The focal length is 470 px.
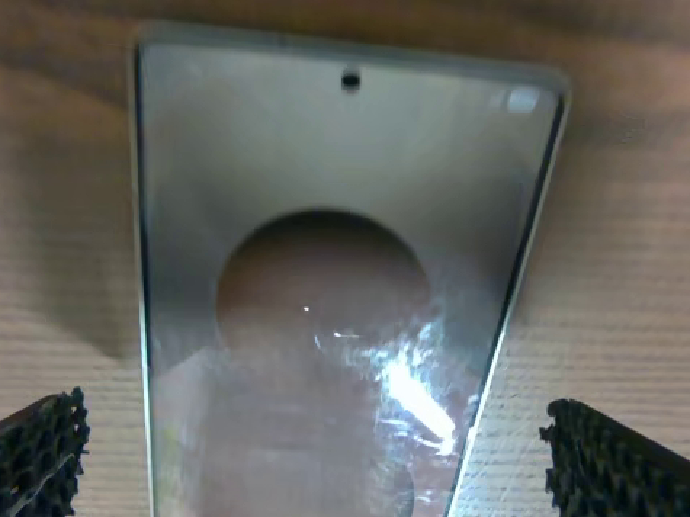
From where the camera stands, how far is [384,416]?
0.123 m

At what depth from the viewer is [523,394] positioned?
0.403ft

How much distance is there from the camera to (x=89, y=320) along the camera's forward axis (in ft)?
0.353

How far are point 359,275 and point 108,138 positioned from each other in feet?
0.196

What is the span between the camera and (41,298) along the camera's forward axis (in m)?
0.105

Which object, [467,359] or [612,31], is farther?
[467,359]

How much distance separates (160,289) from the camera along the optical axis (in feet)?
0.347

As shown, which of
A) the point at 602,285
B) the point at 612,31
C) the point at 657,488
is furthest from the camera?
the point at 602,285

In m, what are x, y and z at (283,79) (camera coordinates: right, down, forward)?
(-0.012, -0.035, 0.091)

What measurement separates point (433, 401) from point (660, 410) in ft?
0.202

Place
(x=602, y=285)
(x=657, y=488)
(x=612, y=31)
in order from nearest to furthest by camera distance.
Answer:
1. (x=657, y=488)
2. (x=612, y=31)
3. (x=602, y=285)

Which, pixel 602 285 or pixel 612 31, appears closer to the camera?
pixel 612 31

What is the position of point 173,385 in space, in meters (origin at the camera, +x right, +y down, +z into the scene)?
(-0.043, 0.032, 0.115)

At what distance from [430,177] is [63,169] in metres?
0.076

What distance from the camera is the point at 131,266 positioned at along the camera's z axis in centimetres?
10.3

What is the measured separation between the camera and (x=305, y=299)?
0.357ft

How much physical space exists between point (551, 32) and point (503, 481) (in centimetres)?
11.5

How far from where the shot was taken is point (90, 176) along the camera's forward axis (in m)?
0.095

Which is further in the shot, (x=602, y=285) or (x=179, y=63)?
(x=602, y=285)

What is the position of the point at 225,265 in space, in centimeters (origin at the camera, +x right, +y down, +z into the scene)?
(-2.7, 0.1, 10.4)

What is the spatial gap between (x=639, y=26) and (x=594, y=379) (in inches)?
3.22

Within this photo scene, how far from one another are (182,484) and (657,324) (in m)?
0.130

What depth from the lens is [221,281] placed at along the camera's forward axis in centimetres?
10.6
